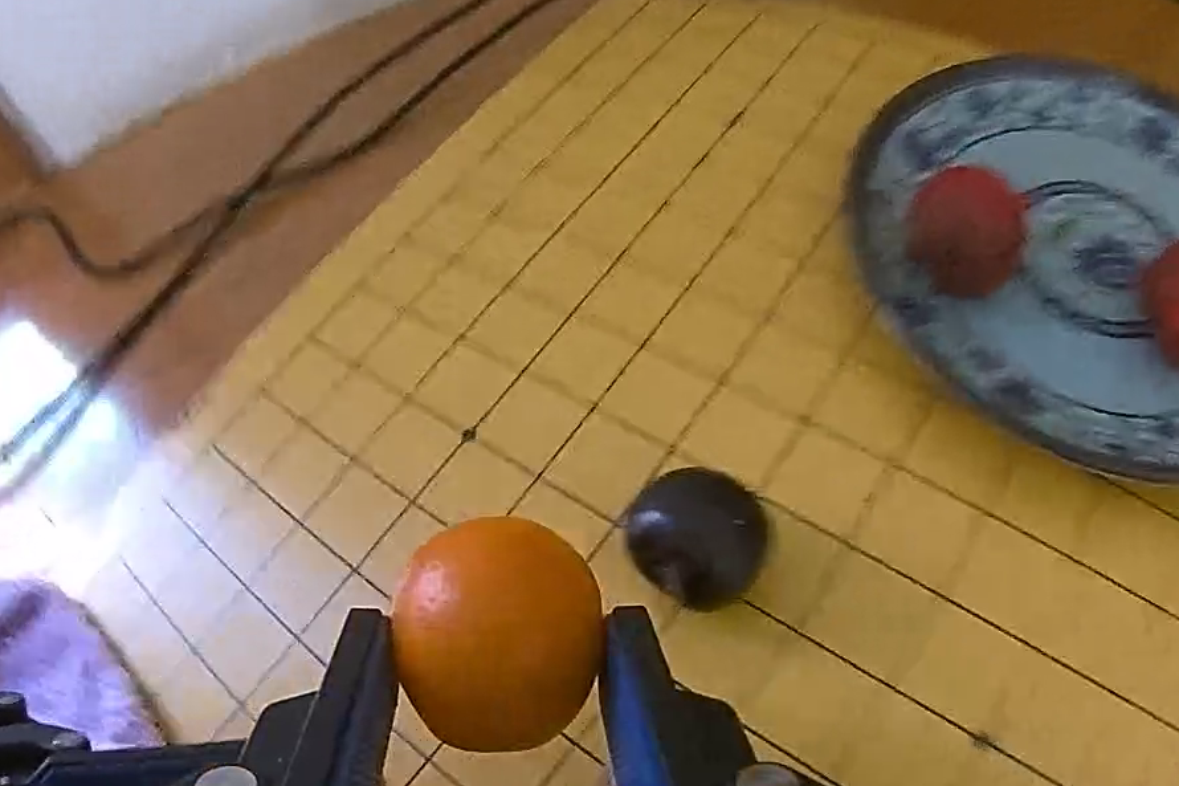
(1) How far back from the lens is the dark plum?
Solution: 14.8 centimetres
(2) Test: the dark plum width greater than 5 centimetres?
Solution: no
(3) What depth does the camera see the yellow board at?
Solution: 12.2 centimetres
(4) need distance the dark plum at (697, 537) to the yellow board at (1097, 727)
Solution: 9.5 centimetres
